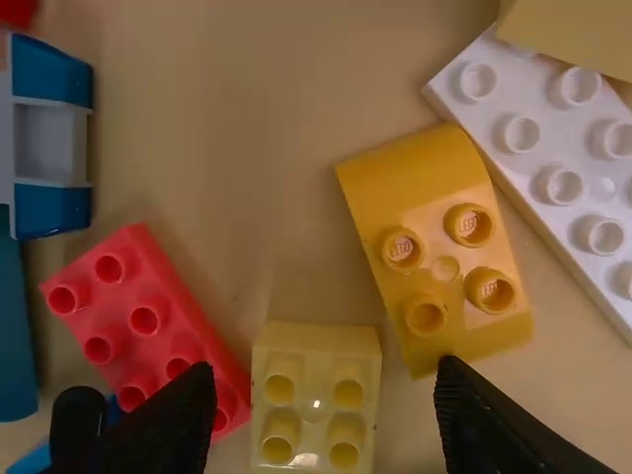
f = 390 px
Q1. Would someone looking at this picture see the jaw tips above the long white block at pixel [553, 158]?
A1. No.

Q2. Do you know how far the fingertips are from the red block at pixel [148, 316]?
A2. About 5.2 cm.

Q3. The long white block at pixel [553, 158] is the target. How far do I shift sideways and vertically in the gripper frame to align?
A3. Right 5.7 cm and up 4.9 cm.

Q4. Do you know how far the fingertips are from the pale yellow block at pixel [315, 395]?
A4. About 0.5 cm.

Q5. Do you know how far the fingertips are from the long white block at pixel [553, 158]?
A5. About 7.9 cm.

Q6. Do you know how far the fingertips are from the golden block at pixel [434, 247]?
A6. About 4.2 cm.

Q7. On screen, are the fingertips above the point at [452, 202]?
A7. No.

